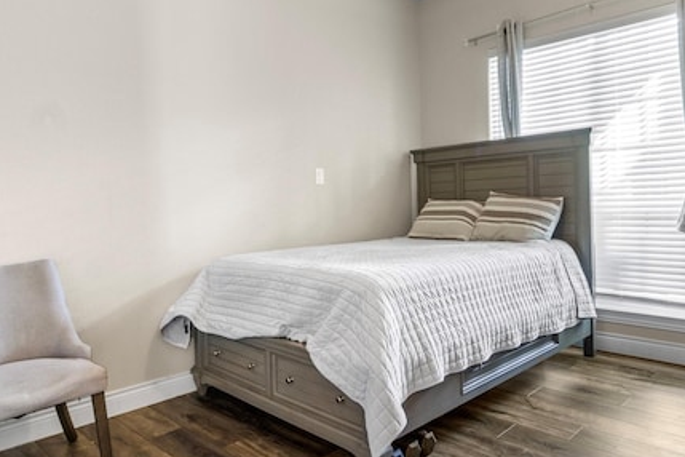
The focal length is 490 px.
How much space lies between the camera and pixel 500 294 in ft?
7.49

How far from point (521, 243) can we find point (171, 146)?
2.07 m

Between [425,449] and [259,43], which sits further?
[259,43]

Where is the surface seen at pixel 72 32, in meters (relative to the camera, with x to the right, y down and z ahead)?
(-1.28, -0.94, 2.51)

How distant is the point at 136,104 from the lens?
8.87 ft

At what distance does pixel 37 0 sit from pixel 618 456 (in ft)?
10.5

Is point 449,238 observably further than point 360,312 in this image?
Yes

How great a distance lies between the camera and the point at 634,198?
2932mm

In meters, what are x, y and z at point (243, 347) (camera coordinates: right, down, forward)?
(-0.46, 0.57, 2.46)

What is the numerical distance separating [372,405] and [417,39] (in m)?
3.38

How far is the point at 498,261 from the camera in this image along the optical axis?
7.74 ft

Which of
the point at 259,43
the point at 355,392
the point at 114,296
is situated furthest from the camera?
the point at 259,43

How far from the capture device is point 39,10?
95.2 inches

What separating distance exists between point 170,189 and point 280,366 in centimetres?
121

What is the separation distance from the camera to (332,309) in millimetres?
1963

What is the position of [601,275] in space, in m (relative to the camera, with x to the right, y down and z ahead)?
(1.75, 0.32, 3.14)

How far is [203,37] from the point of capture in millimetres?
2919

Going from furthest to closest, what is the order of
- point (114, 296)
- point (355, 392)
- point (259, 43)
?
point (259, 43) > point (114, 296) > point (355, 392)

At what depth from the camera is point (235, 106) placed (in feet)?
10.0

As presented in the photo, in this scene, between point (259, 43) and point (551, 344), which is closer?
point (551, 344)

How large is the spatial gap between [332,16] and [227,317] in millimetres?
2292

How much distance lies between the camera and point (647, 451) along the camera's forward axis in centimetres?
187

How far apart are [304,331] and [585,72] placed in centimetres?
254
